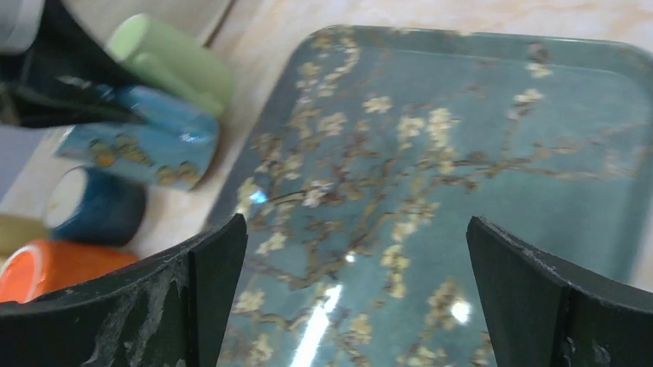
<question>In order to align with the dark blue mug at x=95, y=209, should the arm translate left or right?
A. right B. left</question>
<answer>B</answer>
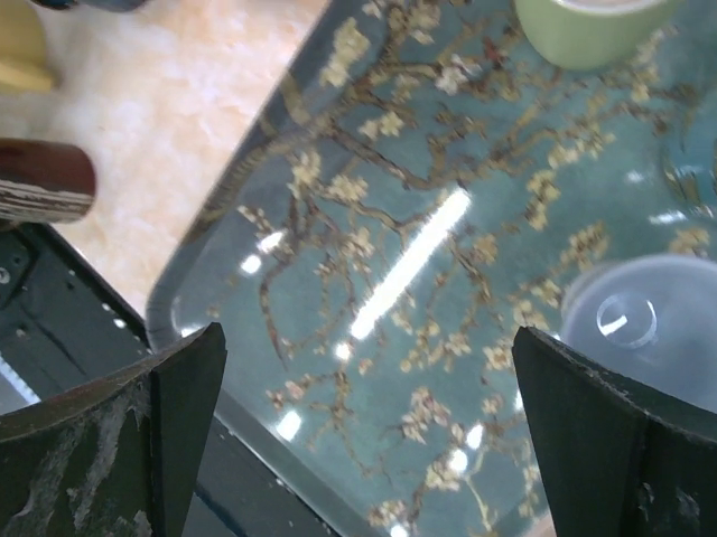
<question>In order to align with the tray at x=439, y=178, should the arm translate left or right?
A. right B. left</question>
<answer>A</answer>
